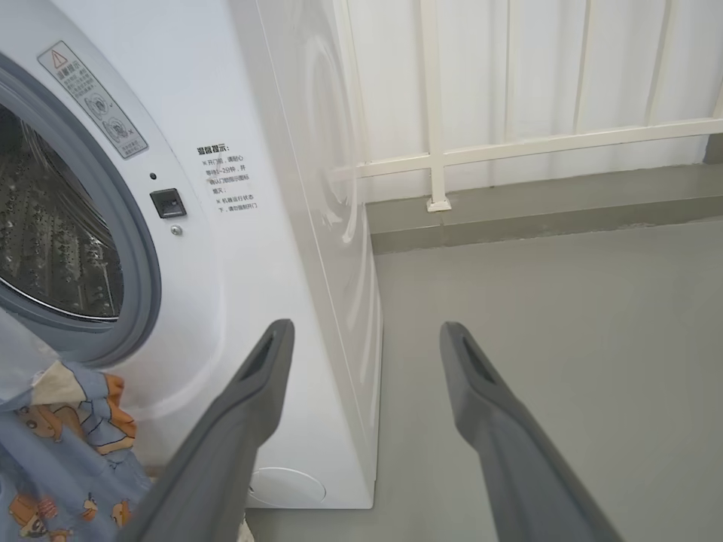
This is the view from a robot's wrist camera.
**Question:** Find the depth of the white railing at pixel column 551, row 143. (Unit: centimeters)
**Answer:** 98.2 cm

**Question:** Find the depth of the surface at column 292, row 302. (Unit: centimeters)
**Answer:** 30.1 cm

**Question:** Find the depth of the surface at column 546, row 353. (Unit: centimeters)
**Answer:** 68.6 cm

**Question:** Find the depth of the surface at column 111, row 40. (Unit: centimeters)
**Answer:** 20.7 cm

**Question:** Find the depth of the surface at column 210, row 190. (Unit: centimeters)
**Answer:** 25.2 cm

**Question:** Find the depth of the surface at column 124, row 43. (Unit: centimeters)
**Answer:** 20.8 cm

